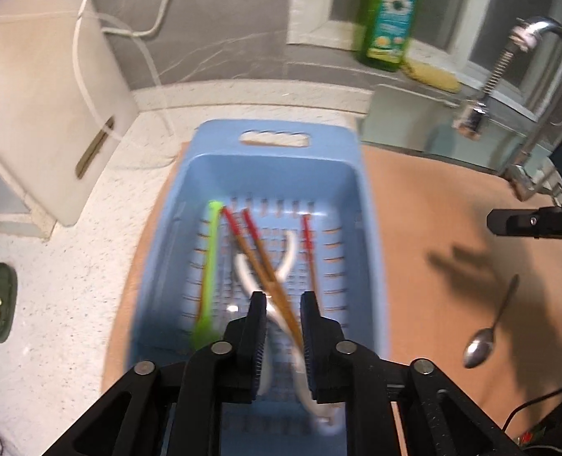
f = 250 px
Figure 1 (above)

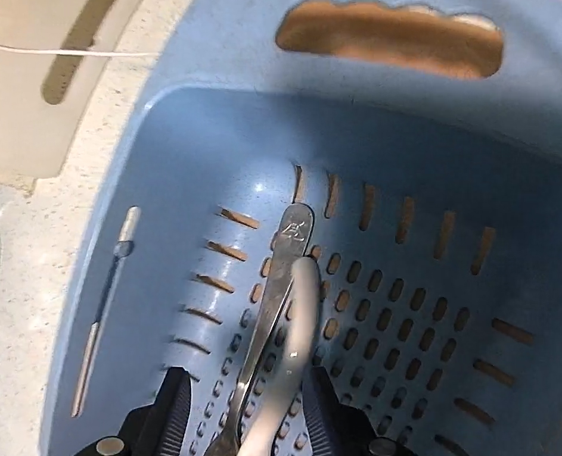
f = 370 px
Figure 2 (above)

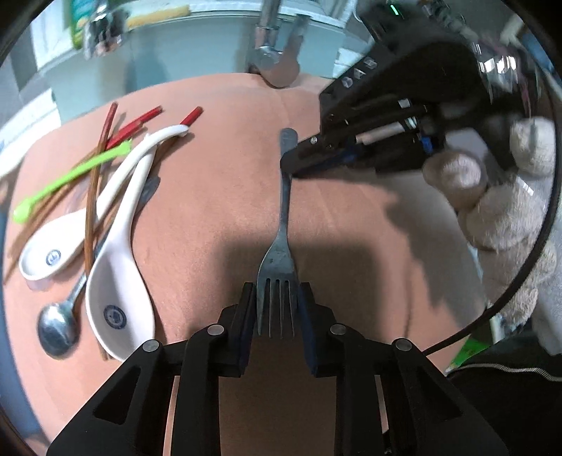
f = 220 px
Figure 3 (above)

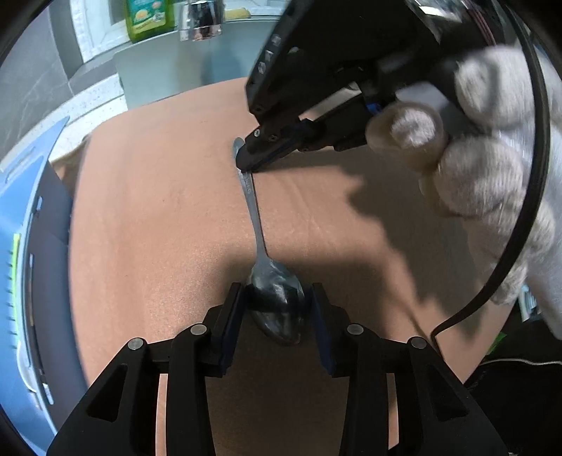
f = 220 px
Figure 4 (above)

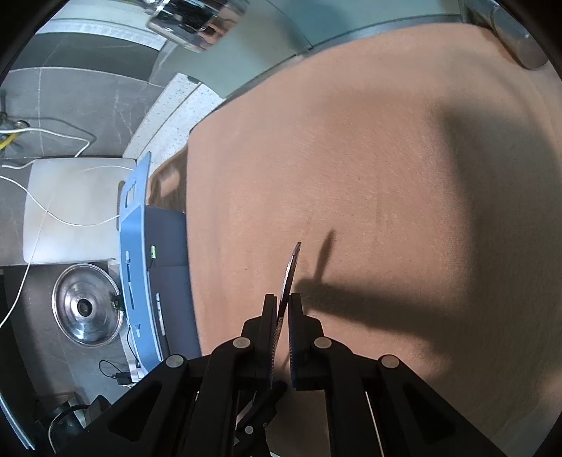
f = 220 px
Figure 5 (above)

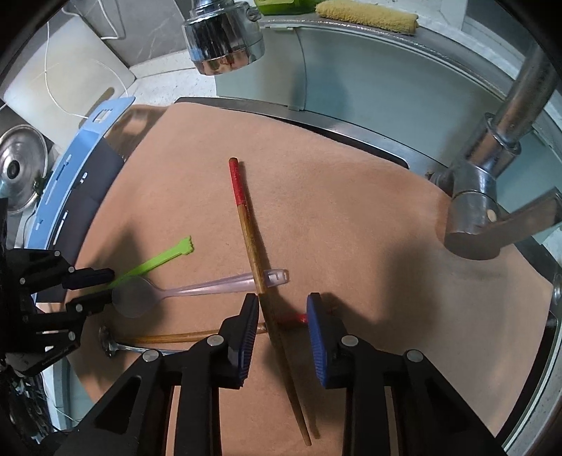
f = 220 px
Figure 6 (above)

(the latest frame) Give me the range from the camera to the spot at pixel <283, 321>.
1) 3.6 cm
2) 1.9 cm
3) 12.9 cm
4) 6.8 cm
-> 3)
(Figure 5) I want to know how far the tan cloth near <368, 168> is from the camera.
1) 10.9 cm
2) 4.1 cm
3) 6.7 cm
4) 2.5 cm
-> 1)
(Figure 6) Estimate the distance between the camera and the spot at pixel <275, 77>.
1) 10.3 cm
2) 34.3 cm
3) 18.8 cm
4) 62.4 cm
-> 3)
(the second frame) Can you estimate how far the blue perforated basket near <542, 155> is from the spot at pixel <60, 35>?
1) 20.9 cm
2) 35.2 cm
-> 2)
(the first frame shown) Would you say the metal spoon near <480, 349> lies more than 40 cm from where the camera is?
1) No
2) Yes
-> 1)
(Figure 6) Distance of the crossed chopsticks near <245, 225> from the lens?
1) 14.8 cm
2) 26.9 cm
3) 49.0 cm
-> 1)
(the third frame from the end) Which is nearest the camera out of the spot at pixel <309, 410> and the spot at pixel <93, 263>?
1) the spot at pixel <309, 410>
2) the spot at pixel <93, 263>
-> 1)
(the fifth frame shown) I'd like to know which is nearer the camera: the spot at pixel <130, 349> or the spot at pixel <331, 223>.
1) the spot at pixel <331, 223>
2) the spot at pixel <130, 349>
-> 1)
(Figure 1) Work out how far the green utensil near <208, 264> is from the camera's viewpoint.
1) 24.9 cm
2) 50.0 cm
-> 1)
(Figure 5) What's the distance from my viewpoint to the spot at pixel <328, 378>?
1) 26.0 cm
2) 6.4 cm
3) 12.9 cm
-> 2)
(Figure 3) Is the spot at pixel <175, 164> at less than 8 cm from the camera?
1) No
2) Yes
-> 1)
